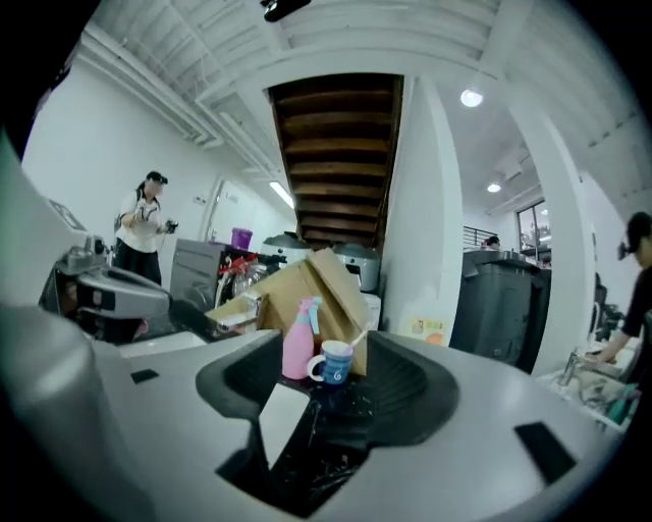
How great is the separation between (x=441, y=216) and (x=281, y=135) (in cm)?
180.5

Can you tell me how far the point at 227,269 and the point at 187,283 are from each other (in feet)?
1.312

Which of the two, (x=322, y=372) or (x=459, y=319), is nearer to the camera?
(x=322, y=372)

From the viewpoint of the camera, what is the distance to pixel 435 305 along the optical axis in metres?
0.270

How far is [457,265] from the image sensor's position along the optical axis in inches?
20.23

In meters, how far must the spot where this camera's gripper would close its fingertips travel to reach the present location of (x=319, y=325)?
0.291

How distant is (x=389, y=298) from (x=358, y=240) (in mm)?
1250

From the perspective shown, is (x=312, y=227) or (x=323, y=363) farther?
(x=312, y=227)

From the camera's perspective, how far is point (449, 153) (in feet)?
1.814

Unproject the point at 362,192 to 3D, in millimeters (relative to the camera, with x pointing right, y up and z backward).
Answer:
(442, 828, -1821)

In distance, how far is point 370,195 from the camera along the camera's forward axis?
1800mm

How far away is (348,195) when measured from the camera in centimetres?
187.0

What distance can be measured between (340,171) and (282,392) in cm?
192.2

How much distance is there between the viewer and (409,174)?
118.3 cm

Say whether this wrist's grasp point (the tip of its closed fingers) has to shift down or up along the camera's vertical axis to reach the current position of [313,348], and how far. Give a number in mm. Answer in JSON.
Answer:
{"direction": "down", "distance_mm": 163}

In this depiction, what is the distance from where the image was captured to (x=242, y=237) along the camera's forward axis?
1.067m

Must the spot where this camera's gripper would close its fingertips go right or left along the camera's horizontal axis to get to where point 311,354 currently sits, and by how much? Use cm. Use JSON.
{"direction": "left", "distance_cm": 3.0}

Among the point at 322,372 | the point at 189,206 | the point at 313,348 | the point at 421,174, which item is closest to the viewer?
the point at 322,372

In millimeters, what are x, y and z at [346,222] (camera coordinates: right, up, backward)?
(303, 536, -2294)

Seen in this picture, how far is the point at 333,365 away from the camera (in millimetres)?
286

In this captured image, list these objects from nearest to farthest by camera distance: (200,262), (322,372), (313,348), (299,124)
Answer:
1. (322,372)
2. (313,348)
3. (200,262)
4. (299,124)

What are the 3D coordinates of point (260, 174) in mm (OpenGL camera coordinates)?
(-1318, 1644, -2684)

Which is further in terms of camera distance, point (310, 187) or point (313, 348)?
point (310, 187)

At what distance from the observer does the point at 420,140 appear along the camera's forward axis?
84.5 centimetres

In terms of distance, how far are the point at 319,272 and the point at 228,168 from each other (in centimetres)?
302.8

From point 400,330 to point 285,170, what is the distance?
206.1 centimetres

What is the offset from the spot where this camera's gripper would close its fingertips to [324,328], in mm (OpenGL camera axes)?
(1, -127, -263)
